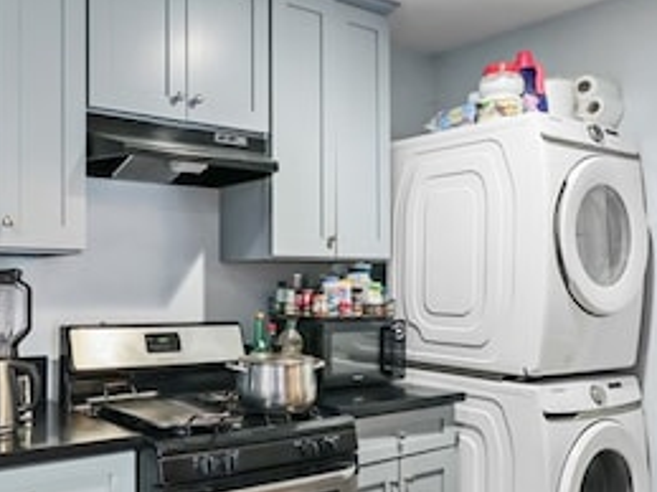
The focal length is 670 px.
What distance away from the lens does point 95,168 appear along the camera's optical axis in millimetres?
2264

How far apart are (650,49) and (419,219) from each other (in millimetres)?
1149

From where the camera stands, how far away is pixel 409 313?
10.4 feet

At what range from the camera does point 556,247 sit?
2786mm

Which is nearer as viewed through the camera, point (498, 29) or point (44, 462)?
point (44, 462)

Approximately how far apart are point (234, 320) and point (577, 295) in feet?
4.32

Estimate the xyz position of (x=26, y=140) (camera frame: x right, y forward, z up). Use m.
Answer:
(-0.93, 1.92, 0.33)

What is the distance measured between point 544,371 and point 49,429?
1846 millimetres

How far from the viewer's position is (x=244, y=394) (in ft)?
7.25

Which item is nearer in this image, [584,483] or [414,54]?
[584,483]

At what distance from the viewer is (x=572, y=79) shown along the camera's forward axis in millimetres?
3282

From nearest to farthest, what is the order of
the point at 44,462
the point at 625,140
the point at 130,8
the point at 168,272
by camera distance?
1. the point at 44,462
2. the point at 130,8
3. the point at 168,272
4. the point at 625,140

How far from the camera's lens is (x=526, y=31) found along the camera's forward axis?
11.9 feet

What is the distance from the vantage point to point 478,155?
9.56ft

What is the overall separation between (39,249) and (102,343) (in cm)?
47

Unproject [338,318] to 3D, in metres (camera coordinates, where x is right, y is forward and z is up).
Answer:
(0.01, 2.92, -0.31)

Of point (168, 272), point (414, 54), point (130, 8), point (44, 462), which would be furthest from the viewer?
point (414, 54)

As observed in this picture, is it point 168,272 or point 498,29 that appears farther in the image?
point 498,29

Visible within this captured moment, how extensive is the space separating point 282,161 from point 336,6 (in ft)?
2.39

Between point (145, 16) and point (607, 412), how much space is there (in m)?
2.35

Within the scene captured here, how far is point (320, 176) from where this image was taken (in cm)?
285

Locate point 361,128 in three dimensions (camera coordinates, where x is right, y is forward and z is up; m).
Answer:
(0.10, 3.02, 0.50)

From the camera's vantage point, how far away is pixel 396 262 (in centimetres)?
322
